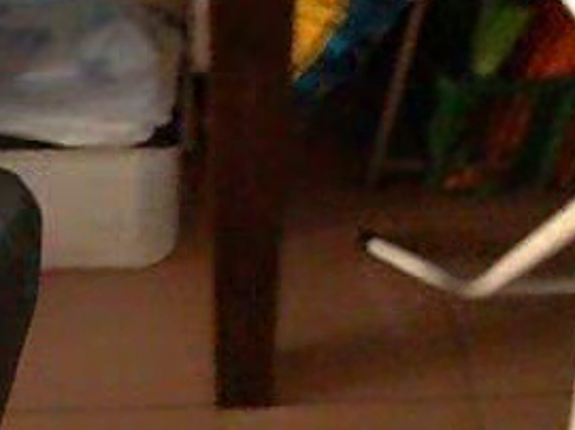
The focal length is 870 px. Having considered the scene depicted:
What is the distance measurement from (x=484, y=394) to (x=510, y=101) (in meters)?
0.335

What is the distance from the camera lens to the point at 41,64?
928 mm

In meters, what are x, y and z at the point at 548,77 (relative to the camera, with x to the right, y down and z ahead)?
(0.293, -0.157, 0.986)

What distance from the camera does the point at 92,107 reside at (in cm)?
90.0

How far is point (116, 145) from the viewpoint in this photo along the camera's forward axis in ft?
2.982

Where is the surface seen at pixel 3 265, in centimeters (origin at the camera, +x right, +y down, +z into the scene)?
(-2.8, 0.5, 8.7)

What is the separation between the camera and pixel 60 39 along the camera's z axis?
3.140 feet

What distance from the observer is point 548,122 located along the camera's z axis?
40.93 inches

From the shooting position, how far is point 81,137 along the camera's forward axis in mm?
899

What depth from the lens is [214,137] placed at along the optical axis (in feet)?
2.245

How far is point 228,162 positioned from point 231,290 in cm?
15.5

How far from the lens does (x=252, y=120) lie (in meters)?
0.670

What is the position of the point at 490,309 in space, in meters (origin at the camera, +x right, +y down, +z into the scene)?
(0.242, 0.111, 1.056)

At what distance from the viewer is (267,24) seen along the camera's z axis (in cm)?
60.1
